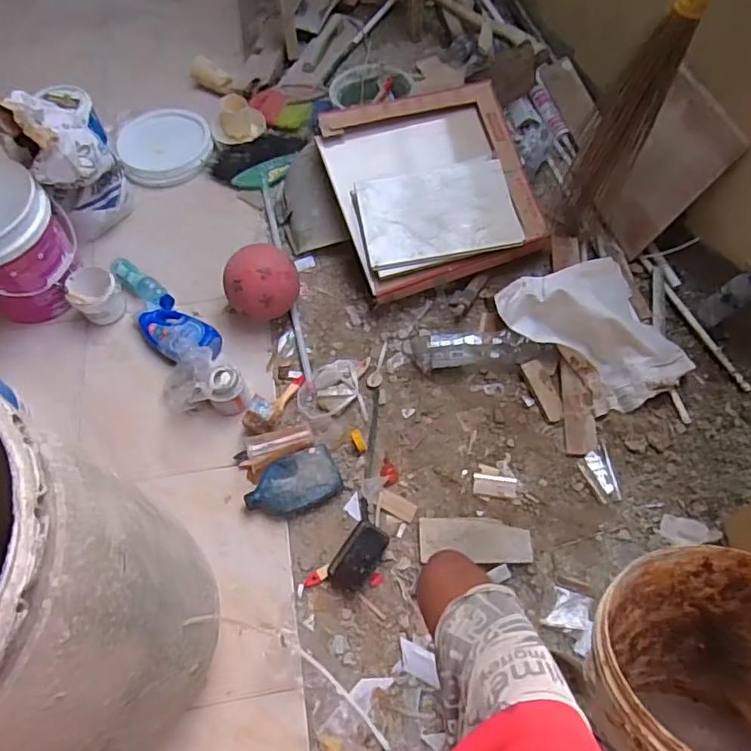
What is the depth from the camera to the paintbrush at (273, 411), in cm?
144.0
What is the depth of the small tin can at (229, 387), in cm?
141.6
